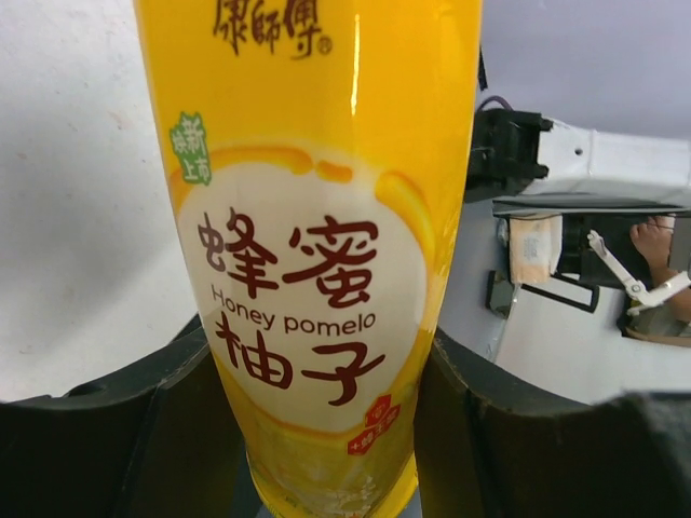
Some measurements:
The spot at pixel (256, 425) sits 10 cm from the camera.
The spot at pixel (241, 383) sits 9 cm from the camera.
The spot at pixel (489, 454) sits 6 cm from the camera.
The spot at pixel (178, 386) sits 8 cm from the camera.
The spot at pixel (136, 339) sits 26 cm from the camera.
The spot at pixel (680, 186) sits 39 cm from the camera.
